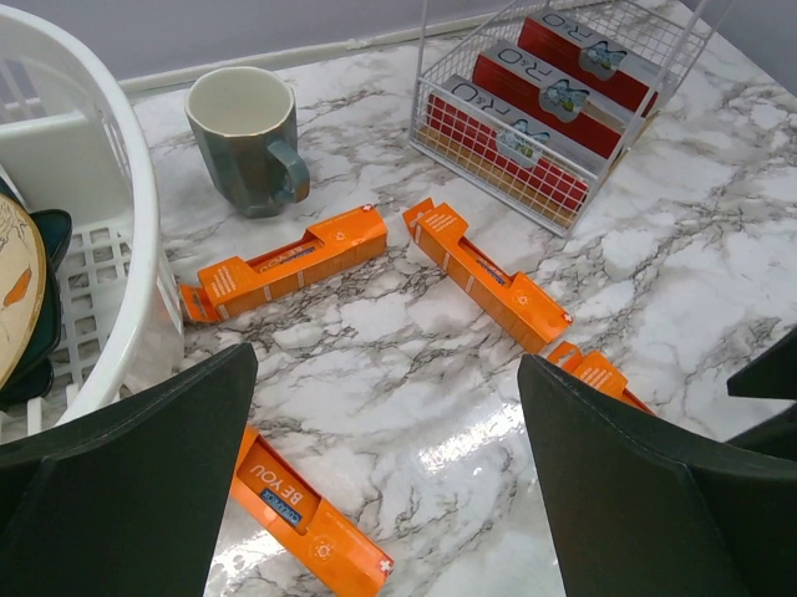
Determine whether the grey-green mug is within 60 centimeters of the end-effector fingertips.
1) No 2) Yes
2)
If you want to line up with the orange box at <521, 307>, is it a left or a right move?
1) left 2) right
2)
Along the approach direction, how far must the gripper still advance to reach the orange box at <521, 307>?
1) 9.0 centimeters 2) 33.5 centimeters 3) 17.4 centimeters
3)
